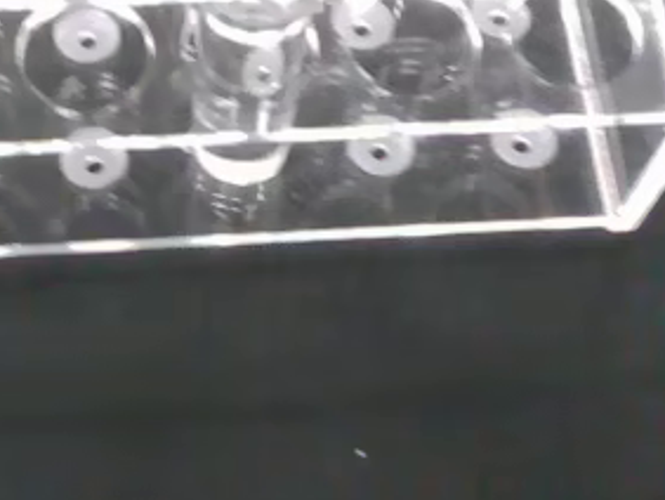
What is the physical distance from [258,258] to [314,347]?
1.8cm

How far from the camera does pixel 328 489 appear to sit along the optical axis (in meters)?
0.221

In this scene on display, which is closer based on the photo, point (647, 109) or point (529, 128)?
point (647, 109)

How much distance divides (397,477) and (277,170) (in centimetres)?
5.5

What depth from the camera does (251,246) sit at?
237 millimetres

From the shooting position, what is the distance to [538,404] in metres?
0.231

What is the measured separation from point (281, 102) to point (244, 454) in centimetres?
5.4

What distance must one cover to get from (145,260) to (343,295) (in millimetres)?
33

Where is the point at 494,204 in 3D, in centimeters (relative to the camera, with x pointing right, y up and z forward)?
(2.7, 0.8, 24.5)

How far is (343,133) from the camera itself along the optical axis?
0.213 m

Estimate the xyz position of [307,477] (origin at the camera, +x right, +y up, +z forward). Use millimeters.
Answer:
(-4, -35, 221)

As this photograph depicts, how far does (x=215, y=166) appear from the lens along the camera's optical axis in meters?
0.233

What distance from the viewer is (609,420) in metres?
0.232

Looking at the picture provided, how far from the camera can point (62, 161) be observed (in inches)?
9.34

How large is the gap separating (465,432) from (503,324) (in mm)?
20

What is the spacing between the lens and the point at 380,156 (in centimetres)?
24.4

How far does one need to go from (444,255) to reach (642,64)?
0.044 m

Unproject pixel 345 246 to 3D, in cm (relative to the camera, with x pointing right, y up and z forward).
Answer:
(0.2, 0.1, 23.9)

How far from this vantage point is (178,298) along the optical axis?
0.231 metres
